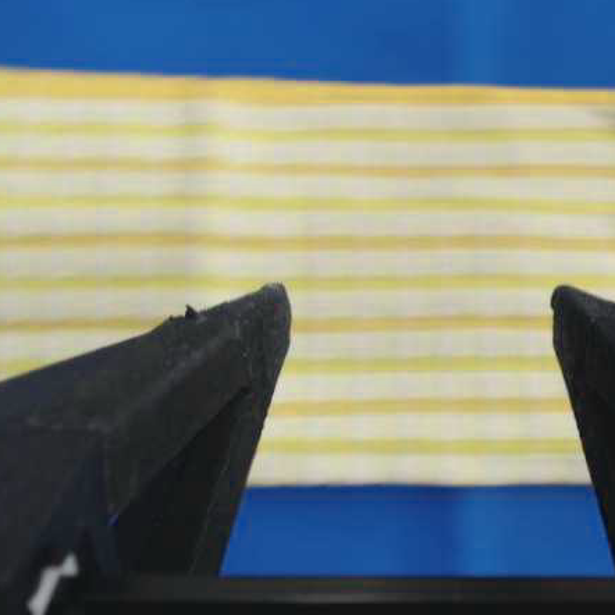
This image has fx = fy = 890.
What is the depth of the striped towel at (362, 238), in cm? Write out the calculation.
Physical size ≈ 13.3 cm
Edges: (354, 482), (368, 85)
Size in pixels = √((368 − 354)² + (482 − 85)²) = 397 px
Depth = focal length × physical size ÷ size in pixels = 890 × 13.3 ÷ 397 = 29.8 cm
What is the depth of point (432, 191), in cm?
29.5
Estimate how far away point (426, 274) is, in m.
0.287
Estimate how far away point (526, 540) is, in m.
0.270
